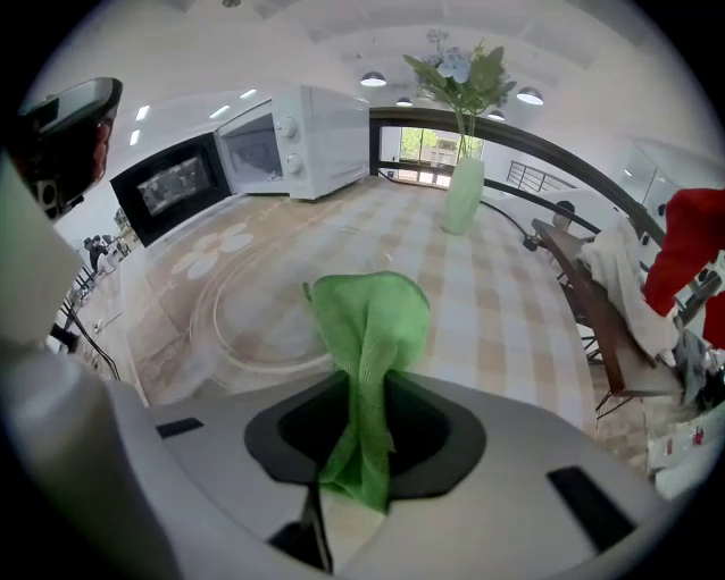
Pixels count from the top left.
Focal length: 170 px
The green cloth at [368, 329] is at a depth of 108 millimeters.
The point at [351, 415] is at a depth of 94 millimeters.
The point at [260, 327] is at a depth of 151 millimeters.
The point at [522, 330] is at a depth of 136 millimeters.
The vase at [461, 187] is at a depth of 209 millimeters.
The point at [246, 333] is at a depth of 147 millimeters.
